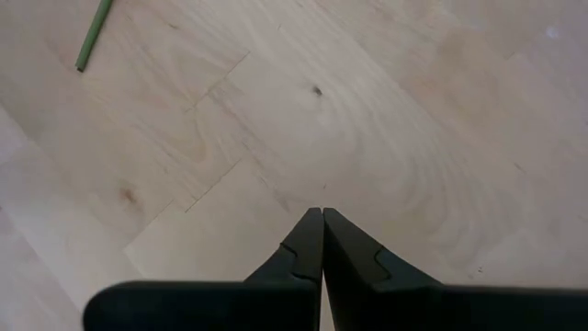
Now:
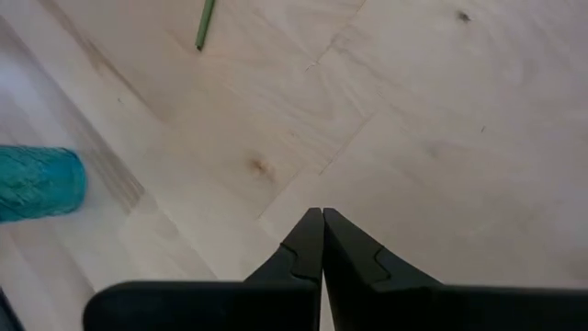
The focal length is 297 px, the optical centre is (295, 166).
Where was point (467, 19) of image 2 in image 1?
[320, 93]
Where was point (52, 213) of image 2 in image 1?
out of view
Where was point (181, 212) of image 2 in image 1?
[42, 236]
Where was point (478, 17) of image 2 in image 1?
[327, 93]
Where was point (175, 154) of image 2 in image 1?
[42, 175]
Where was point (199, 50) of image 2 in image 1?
[80, 71]
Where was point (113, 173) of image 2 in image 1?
out of view
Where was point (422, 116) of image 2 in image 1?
[277, 169]
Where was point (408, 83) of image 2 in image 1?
[269, 139]
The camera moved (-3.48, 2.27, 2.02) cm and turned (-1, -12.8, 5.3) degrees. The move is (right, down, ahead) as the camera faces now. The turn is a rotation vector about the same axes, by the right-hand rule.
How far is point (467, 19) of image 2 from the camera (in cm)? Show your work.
Match in image 1: (320, 93)
Lens distortion: small
Corrected for the turn = (320, 93) rotated by (1, 12.8, -5.3) degrees = (382, 79)
Shift in x = 382 - 467 = -85 px
Pixels from centre = 382 - 295 = 87 px
Depth = (focal length × move right - pixels from centre × move ahead) / shift = (297 × (-3.48) - 87 × 2.02) / (-85) = (-1033.56 - 175.74) / (-85) = -1209.3 / (-85) = 14.2 cm
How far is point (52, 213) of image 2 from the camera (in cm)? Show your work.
Match in image 1: out of view, so can't triangulate
Depth by eye ≈ 22.1 cm
